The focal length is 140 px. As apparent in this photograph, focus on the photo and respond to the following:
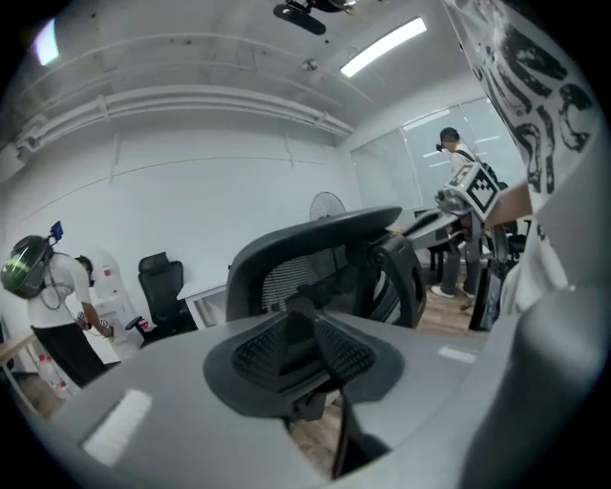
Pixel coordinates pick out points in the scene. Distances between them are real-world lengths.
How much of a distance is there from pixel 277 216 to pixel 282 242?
193.6 centimetres

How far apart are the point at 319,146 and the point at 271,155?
1209 millimetres

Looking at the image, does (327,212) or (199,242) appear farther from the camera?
(327,212)

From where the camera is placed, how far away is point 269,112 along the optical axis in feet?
5.117

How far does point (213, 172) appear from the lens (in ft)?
4.802

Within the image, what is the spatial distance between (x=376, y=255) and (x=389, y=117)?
3.380 metres

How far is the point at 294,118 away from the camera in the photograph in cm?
182.8

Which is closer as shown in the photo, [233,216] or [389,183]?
[233,216]

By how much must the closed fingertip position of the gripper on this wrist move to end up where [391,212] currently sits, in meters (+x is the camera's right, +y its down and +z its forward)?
(0.088, -0.085, 0.033)

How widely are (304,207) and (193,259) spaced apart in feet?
5.539

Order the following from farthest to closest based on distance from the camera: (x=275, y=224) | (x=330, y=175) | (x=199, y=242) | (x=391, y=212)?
(x=330, y=175) → (x=275, y=224) → (x=199, y=242) → (x=391, y=212)

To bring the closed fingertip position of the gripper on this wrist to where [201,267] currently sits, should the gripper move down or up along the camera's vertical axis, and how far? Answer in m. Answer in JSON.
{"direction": "down", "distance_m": 0.232}

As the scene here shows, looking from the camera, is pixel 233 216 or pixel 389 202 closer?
pixel 233 216

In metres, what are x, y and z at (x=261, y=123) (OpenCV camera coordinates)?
(-0.697, -1.897, 1.885)

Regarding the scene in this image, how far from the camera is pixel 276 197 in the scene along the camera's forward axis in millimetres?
1978

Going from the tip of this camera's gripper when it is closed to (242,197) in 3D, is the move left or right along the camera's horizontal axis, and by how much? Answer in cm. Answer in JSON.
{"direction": "left", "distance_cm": 78.9}

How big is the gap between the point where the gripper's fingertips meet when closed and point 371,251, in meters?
0.082

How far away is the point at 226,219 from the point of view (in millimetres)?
1554

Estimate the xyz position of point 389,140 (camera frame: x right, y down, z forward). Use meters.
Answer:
(1.607, -1.899, 2.154)

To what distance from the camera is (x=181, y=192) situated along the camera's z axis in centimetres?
124.8

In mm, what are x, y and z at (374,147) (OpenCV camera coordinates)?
(1396, -1875, 2408)

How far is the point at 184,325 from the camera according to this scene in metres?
0.994

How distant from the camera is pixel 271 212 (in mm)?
1918

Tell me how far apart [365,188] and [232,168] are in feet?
8.270

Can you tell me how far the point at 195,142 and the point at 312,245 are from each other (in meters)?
2.183

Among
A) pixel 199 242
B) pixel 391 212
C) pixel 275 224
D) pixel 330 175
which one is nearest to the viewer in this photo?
pixel 391 212

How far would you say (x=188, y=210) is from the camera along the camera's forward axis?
129.4 centimetres
